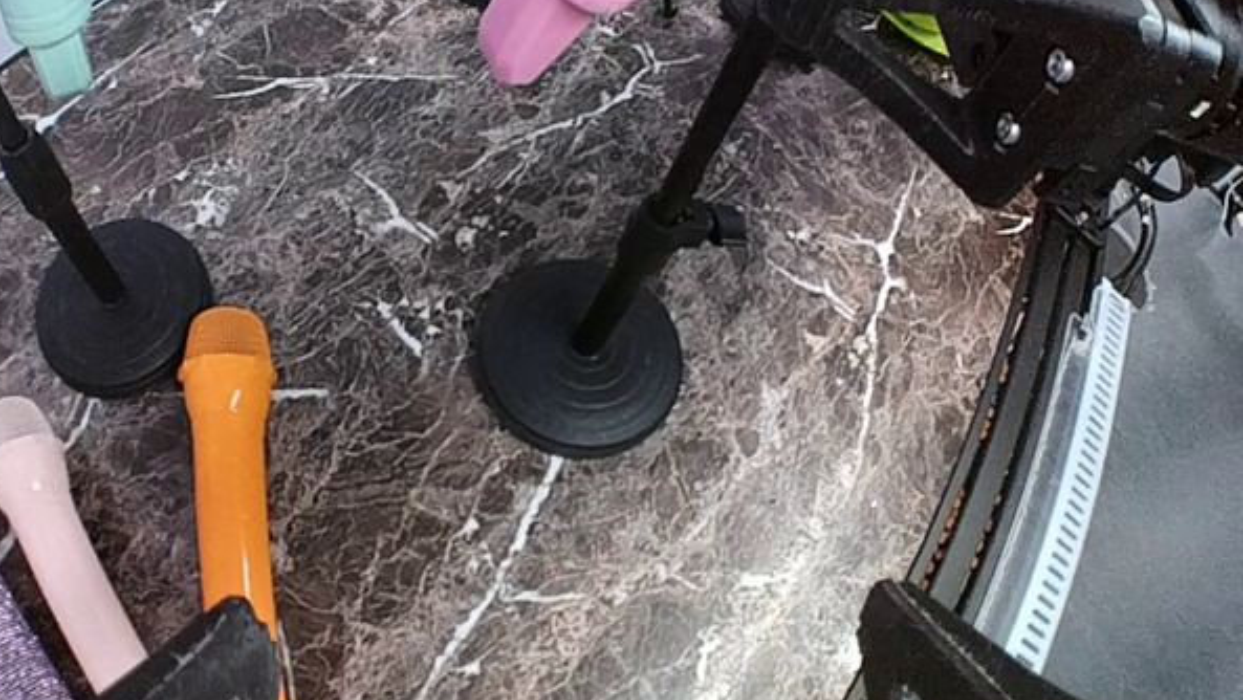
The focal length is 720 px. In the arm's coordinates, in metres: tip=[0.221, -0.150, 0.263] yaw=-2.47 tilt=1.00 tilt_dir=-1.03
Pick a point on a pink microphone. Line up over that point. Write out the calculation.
Pink microphone: at (19, 453)
Spot straight below the gripper: (466, 659)
Offset right in the picture: about -0.223 m
Offset up in the picture: about 0.063 m
Picture right, in the arm's axes = (cos(yaw), sin(yaw)) = (cos(-2.47), sin(-2.47)) = (-0.783, -0.622)
Picture up, in the arm's axes = (-sin(yaw), cos(yaw)) = (0.622, -0.783)
Move = offset right * picture right + offset up * picture up = -0.223 * (-0.783, -0.622) + 0.063 * (0.622, -0.783) = (0.214, 0.089) m
Goal = tip + move = (0.221, -0.150) + (0.214, 0.089) = (0.435, -0.061) m
Distance to move = sqrt(0.214^2 + 0.089^2) = 0.232 m
Already lined up (within 0.02 m)? 0.232 >= 0.02, so no
